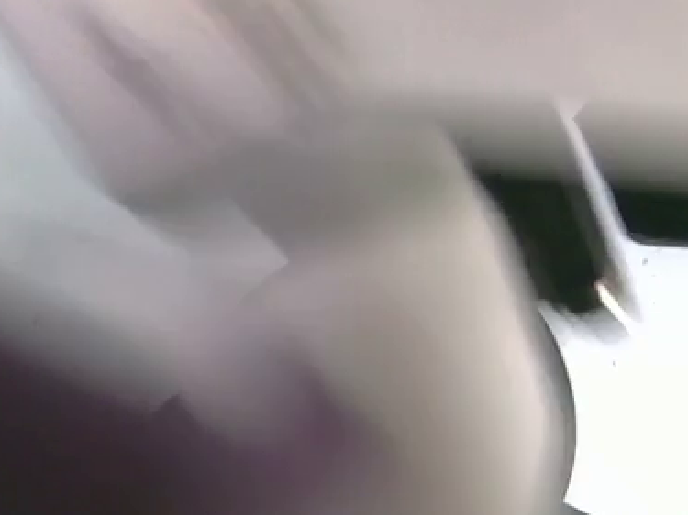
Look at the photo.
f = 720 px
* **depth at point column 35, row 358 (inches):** 9
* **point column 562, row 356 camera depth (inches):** 10
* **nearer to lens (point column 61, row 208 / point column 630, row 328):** point column 61, row 208
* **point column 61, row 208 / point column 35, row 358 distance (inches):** 2
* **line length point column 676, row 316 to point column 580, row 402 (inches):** 2
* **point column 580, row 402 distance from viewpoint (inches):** 10
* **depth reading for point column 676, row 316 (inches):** 11
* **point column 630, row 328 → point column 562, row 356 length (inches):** 1
